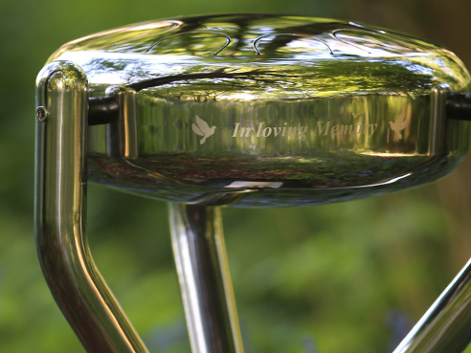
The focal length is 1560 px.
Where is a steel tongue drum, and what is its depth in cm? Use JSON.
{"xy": [267, 107], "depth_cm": 106.7}
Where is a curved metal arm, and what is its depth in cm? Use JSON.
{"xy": [219, 352], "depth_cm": 126.3}
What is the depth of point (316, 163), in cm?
108.4
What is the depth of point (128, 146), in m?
1.10
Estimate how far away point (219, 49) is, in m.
1.11
